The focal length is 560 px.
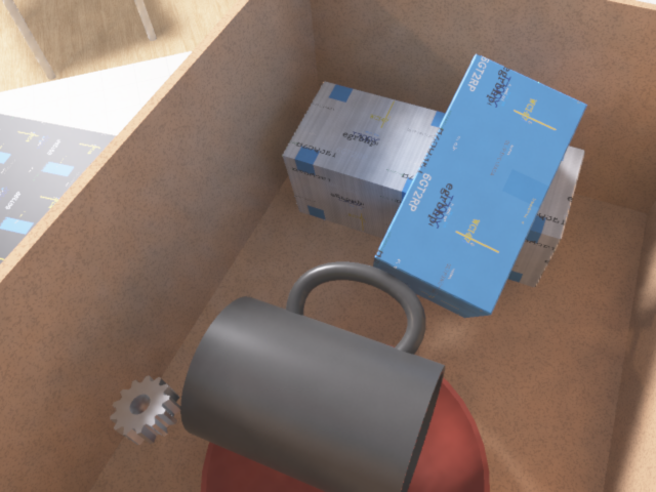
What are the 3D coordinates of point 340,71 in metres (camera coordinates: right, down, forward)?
(0.011, -0.143, 0.460)

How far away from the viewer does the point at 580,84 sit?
37.6 centimetres

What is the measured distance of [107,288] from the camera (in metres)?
0.306

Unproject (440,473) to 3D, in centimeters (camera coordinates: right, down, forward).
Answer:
(6.7, 13.5, 33.1)

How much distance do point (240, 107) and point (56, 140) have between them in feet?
0.679

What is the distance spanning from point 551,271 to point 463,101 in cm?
17.6

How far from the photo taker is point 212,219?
38.7 centimetres

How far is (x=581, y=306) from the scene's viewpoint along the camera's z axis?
0.397 metres

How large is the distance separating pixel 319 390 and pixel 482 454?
0.384 ft

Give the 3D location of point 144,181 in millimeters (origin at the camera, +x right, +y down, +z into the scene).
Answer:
(-97, -34, 306)

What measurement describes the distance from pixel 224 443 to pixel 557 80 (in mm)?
314

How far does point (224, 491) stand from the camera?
32.3cm

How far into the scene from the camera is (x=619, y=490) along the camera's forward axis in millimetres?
302

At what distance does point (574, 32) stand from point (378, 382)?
25.6 centimetres

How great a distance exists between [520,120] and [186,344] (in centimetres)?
26.6

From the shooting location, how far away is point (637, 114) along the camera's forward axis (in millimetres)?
375

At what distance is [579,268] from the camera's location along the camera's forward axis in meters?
0.415

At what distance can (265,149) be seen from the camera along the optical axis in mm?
429
